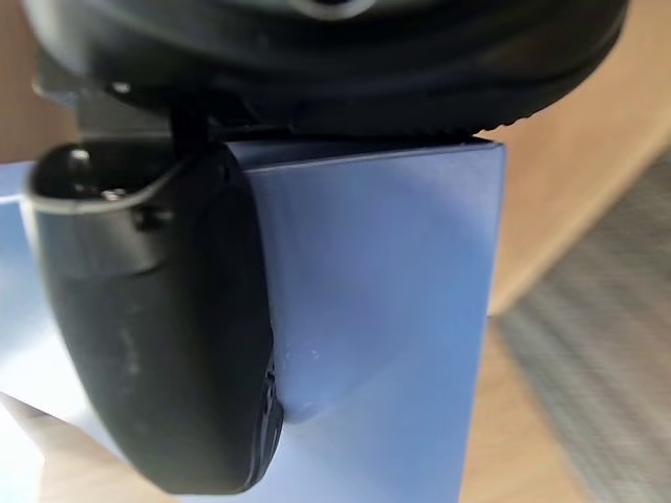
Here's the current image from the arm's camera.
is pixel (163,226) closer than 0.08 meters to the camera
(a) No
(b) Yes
(b)
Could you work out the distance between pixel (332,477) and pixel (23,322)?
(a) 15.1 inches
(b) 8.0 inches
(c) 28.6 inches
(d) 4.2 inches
(d)
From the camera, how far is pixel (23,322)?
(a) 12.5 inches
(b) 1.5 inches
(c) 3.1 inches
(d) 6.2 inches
(c)
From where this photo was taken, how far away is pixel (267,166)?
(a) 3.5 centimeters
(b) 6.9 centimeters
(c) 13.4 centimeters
(b)
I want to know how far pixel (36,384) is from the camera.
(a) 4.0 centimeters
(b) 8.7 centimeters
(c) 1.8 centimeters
(b)
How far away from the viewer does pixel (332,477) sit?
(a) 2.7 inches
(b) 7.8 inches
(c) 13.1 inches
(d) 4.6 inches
(d)
